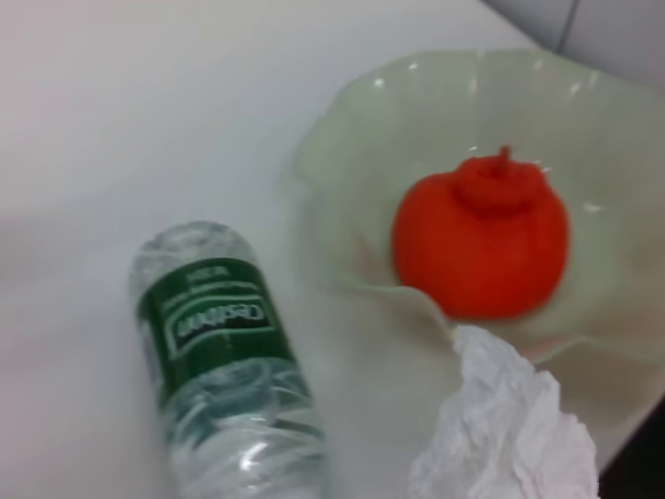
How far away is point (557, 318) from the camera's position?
1.203 feet

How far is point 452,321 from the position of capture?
0.355 metres

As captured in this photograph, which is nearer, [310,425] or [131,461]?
[310,425]

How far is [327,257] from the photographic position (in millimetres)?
375

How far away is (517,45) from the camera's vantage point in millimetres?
530

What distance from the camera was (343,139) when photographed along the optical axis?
39.0 cm

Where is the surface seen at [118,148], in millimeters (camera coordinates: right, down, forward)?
(-131, -62, 438)

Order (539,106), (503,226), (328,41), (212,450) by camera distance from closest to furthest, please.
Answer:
(212,450) → (503,226) → (539,106) → (328,41)

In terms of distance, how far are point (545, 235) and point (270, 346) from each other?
0.469 feet

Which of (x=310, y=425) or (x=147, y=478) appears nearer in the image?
(x=310, y=425)

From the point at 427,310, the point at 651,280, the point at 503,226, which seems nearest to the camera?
the point at 427,310

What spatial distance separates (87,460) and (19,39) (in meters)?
0.333

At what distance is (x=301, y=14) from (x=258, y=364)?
0.350 m

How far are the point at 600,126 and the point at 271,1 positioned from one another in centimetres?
27.5

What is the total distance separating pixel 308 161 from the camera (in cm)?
36.2

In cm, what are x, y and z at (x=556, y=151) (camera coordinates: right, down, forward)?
(13.4, -5.9, 43.0)

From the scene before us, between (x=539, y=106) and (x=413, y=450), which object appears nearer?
(x=413, y=450)

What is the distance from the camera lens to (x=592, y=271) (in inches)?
15.27

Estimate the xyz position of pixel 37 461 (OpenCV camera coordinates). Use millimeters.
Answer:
(-125, 90, 304)

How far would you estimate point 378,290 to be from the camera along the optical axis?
0.310 meters

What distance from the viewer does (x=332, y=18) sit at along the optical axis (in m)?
0.545

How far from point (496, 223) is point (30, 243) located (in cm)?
24.4

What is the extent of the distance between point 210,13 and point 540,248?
0.331 m
